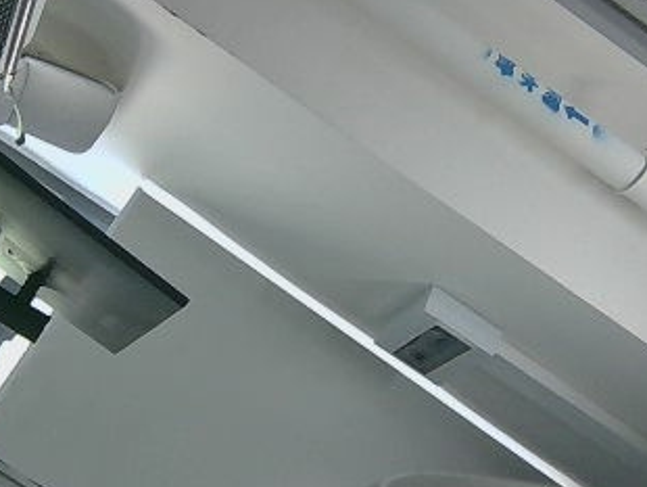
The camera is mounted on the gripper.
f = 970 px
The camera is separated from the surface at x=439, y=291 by 9 feet.
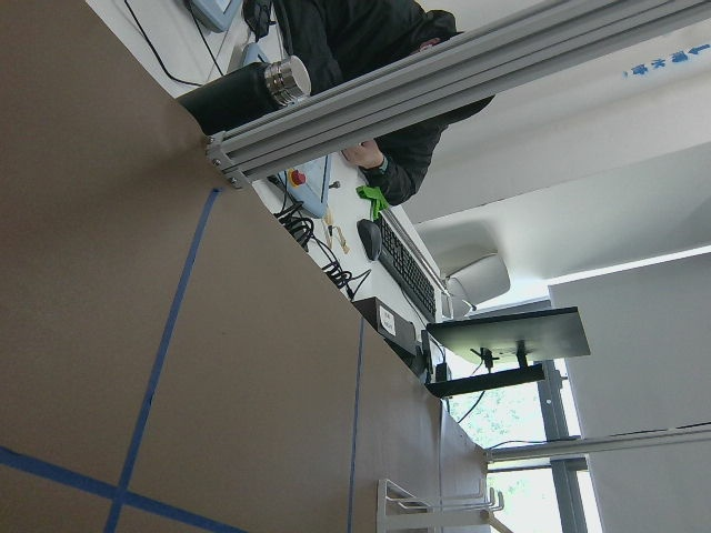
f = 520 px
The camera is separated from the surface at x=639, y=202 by 8 feet.
